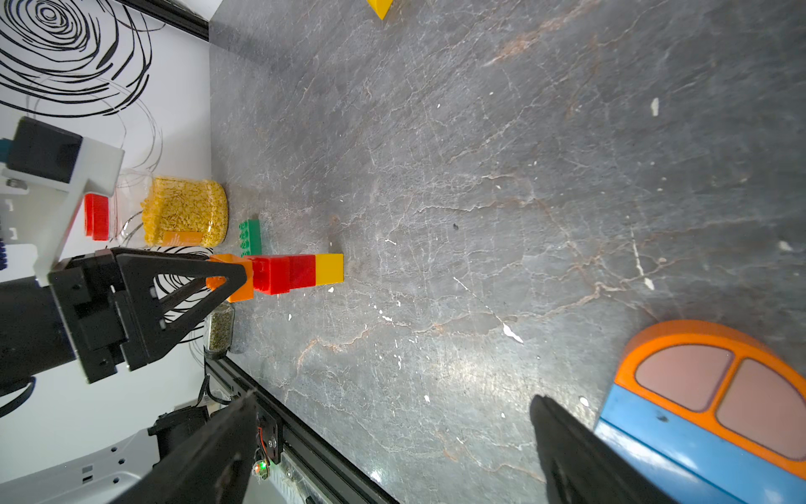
Measured at the fingertips, my distance to the yellow rounded-top lego brick near (328, 261) is twenty-four centimetres.
